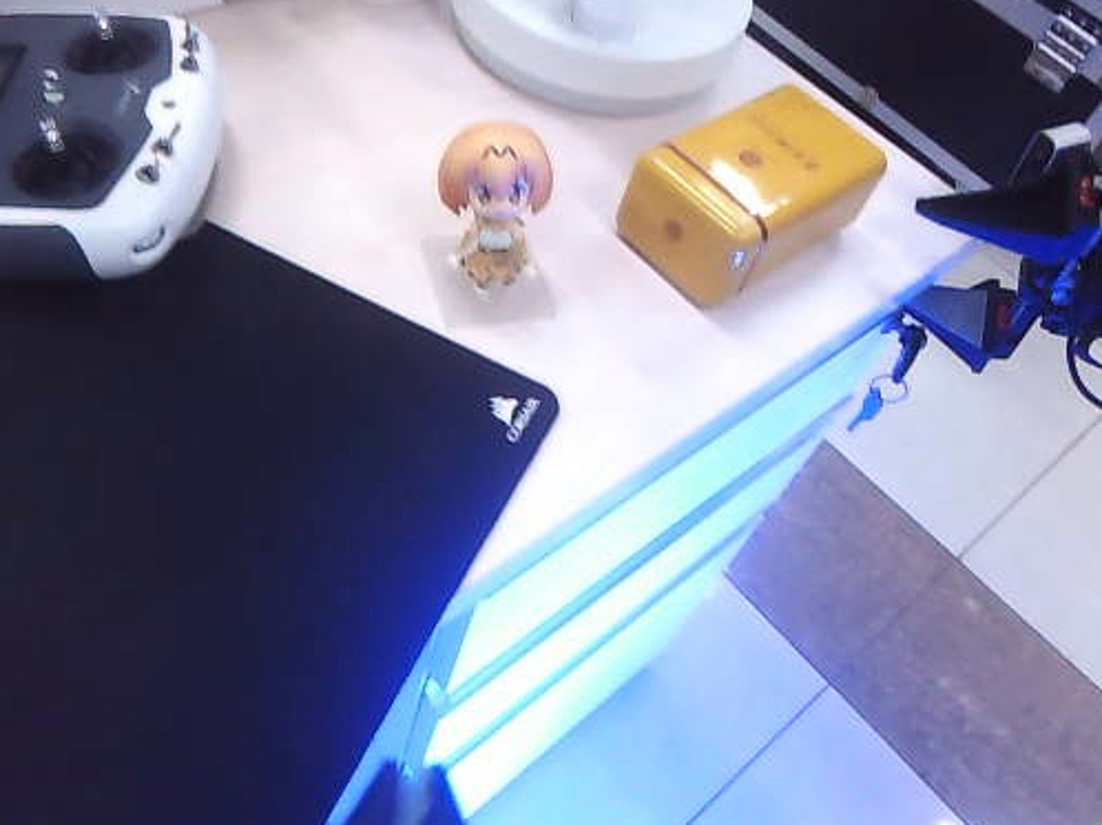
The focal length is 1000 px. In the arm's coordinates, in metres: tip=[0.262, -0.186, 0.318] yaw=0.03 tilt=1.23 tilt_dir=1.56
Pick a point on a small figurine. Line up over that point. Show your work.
Small figurine: pixel (496, 206)
Where the gripper would land: below the image
Error right in the image ≈ 0.022 m
Error up in the image ≈ 0.347 m
Image right, in the arm's axes = (cos(yaw), sin(yaw)) = (cos(0.03), sin(0.03)) = (1.000, 0.030)
Image up, in the arm's axes = (-sin(yaw), cos(yaw)) = (-0.030, 1.000)
Move = error right × image right + error up × image up = 0.022 × (1.000, 0.030) + 0.347 × (-0.030, 1.000) = (0.012, 0.348) m
Goal = tip + move = (0.262, -0.186) + (0.012, 0.348) = (0.274, 0.162) m
Distance to move = √(0.012² + 0.348²) = 0.348 m
Lined up before the move (within 0.02 m)? 0.348 ≥ 0.02, so no
